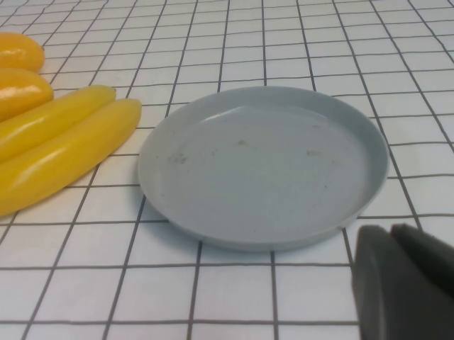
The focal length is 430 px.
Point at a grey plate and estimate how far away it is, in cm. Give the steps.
Pixel: (262, 163)
Opposite edges: (138, 168), (386, 168)
Span in pixels = 386 − 138 = 248 px
Physical span ≈ 18.7 cm
Depth = focal length × physical span ÷ span in pixels = 430 × 18.7 ÷ 248 = 32.4 cm
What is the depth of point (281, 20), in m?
0.571
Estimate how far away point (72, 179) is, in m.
0.347
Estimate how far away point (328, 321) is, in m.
0.247
